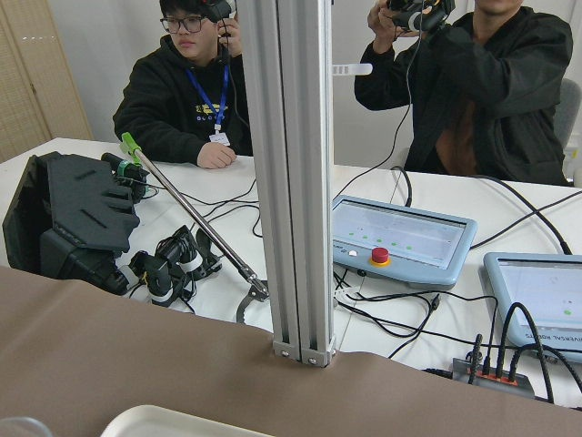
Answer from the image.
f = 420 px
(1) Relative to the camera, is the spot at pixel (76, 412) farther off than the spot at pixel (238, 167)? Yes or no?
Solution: No.
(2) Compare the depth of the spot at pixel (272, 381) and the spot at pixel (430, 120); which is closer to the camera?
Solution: The nearer one is the spot at pixel (272, 381).
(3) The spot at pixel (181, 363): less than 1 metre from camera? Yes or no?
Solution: Yes.
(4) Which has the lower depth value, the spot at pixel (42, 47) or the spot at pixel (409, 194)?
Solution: Should be the spot at pixel (409, 194).
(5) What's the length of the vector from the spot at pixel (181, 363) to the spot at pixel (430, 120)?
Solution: Roughly 1.095 metres in a straight line.
